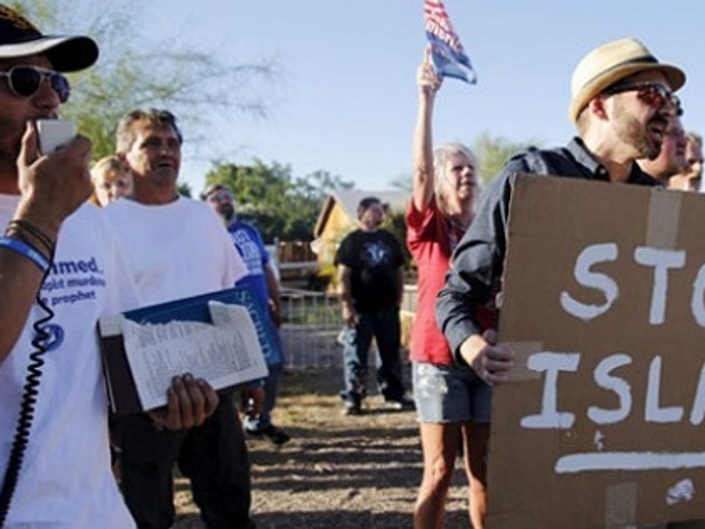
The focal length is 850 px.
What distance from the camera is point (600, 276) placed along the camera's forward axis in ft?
7.26

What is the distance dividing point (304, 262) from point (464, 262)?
39.0 m

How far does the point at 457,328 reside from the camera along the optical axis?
7.83 ft

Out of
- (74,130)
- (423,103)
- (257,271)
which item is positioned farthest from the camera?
(257,271)

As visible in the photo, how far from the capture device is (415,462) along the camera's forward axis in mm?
6443

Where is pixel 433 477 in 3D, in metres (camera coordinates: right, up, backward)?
(0.34, -0.90, -3.56)

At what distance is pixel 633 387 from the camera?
7.47 feet

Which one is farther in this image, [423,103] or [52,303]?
[423,103]

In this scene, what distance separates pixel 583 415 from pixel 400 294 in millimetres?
6521

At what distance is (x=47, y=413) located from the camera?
1.67 meters

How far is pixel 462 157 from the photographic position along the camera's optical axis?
4001 mm

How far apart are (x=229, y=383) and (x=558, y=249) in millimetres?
891

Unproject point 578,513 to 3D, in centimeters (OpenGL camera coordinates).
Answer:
(60, -66, -223)

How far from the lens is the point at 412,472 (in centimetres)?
615

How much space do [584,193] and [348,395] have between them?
6.75 metres

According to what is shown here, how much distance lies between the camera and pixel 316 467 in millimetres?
6349

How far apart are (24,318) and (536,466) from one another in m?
1.30

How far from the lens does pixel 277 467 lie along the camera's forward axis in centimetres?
641

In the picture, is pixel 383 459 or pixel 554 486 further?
pixel 383 459

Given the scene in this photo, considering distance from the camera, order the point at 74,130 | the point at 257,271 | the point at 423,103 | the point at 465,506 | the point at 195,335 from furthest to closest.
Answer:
the point at 257,271 → the point at 465,506 → the point at 423,103 → the point at 195,335 → the point at 74,130

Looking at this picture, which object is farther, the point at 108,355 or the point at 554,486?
the point at 554,486

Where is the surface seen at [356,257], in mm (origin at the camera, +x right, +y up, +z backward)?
(45, 68, -8587)

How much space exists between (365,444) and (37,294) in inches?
225
